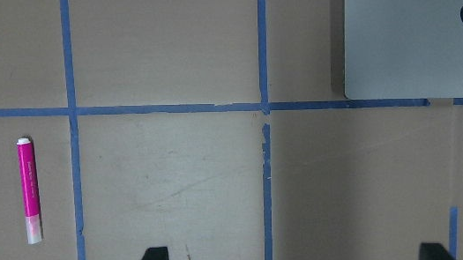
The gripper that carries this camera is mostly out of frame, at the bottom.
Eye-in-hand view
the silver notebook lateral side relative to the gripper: right
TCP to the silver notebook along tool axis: 34.8 centimetres
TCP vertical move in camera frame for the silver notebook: up
